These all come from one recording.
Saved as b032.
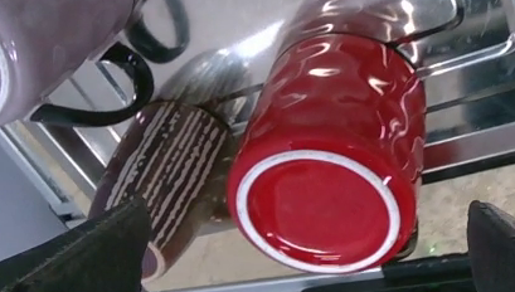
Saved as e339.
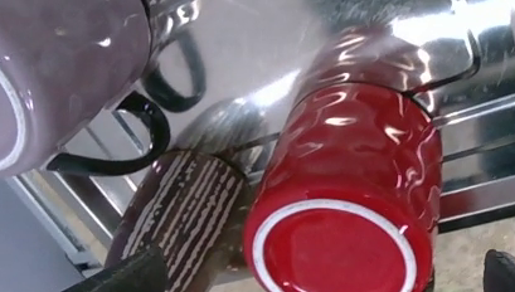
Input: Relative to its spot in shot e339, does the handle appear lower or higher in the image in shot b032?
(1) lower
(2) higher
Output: (2)
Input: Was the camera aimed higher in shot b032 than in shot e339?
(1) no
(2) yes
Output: (1)
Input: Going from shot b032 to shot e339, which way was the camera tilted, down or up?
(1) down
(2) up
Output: (2)
